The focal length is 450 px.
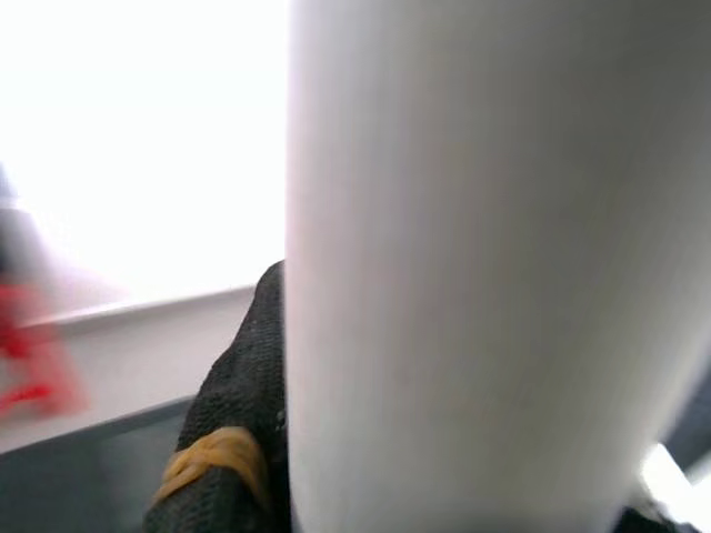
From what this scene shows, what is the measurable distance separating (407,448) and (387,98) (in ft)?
0.188

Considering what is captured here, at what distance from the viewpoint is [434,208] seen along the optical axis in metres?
0.065

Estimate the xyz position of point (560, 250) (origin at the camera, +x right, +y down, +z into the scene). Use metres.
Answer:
(0.029, -0.002, 0.064)

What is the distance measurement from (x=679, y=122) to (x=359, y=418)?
65 mm

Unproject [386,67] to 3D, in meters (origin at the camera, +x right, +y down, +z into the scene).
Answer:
(0.004, -0.027, 0.061)

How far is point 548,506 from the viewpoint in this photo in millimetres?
81

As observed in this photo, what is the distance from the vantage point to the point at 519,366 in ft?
0.233

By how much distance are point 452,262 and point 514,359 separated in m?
0.019

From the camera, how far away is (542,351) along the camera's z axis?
0.230 feet

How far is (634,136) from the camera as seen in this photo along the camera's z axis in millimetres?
60

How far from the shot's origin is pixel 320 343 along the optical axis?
7.9 centimetres

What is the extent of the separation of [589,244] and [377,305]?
3.2cm

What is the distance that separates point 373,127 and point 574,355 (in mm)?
47

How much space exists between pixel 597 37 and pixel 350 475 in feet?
0.263

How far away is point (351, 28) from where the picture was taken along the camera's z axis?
62 mm

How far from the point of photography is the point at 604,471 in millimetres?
80

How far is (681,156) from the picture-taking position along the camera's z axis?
0.061 metres

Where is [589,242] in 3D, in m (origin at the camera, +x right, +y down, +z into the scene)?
(0.033, -0.003, 0.064)
